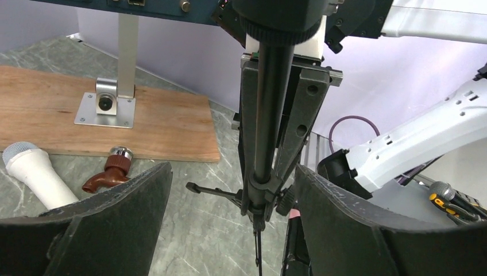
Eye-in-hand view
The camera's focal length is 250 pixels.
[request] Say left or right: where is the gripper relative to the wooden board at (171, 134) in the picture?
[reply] right
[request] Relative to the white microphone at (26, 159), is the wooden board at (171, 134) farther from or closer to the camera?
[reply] farther
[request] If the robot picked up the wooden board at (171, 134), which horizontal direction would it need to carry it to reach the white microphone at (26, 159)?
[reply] left
